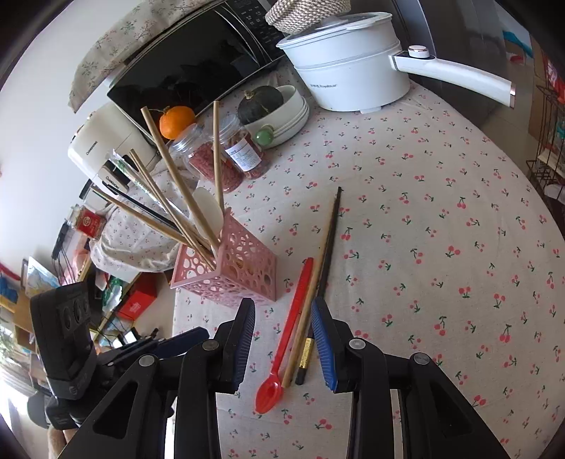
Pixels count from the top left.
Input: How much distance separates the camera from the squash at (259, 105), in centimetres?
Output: 34 cm.
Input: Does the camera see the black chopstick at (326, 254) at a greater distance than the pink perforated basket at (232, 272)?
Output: yes
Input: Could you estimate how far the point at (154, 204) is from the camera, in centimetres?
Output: 55 cm from the camera.
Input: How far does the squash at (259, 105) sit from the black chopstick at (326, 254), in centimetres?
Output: Roughly 31 cm.
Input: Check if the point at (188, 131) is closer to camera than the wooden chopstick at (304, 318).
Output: no
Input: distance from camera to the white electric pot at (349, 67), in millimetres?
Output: I'd say 246 mm.
